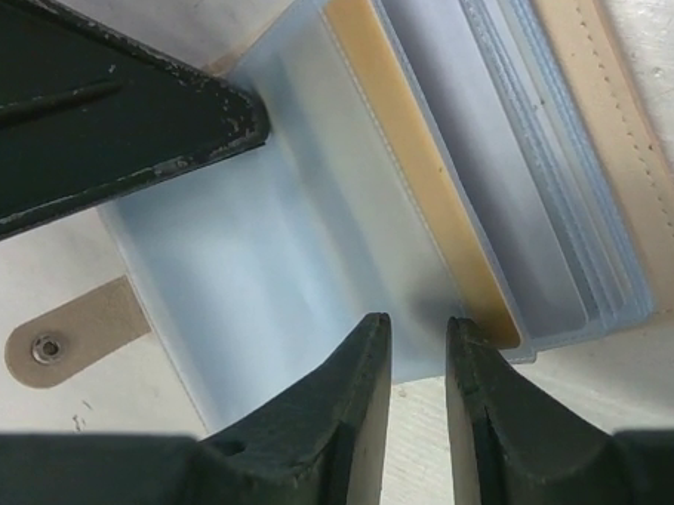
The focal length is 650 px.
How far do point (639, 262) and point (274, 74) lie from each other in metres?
0.10

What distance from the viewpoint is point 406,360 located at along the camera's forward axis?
177 millimetres

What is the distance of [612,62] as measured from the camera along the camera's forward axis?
0.417 ft

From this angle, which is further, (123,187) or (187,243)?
(187,243)

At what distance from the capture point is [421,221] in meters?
0.16

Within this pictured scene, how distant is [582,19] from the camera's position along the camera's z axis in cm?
12.8

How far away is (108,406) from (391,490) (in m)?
0.13

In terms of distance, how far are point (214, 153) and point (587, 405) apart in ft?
0.37

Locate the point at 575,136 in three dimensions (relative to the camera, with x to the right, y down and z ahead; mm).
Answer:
(53, -26, 137)

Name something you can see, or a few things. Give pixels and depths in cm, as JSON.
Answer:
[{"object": "card holder", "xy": [614, 88], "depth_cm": 12.9}]

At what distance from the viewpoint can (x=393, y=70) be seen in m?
0.15

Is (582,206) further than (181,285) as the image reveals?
No

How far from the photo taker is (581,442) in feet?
0.24

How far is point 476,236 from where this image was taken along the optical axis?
0.15 meters

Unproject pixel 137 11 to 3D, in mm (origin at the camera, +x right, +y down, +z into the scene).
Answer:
(-57, -70, 196)

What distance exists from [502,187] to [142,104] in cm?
8.8

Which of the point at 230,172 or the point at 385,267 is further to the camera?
the point at 230,172

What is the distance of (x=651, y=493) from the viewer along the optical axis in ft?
0.10
